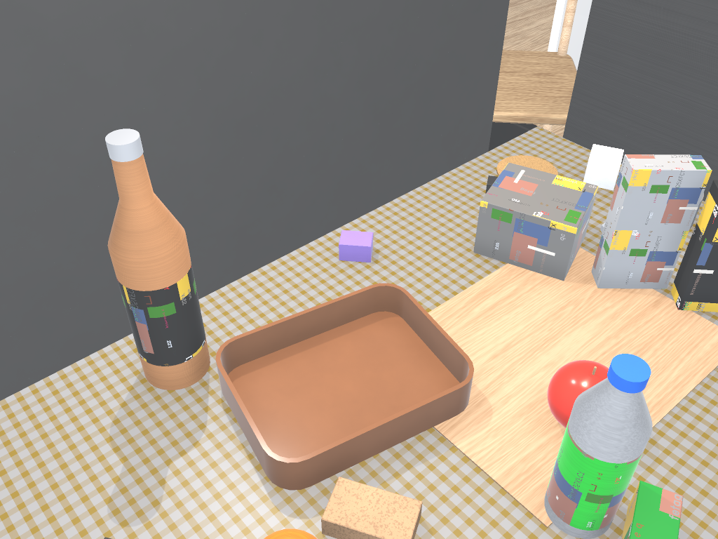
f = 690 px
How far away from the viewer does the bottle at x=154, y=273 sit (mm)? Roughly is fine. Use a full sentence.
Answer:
Seen from the camera, the bottle at x=154, y=273 lies at a depth of 677mm.
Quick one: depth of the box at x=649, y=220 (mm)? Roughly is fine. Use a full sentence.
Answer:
The camera sees the box at x=649, y=220 at a depth of 846mm.
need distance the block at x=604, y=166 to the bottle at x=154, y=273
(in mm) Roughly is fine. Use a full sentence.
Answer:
The actual distance between the block at x=604, y=166 and the bottle at x=154, y=273 is close to 730mm.
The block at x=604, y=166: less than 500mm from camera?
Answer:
no
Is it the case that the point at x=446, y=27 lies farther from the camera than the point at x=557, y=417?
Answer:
yes
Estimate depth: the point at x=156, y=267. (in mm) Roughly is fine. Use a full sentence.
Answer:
The distance from the camera to the point at x=156, y=267 is 673mm.
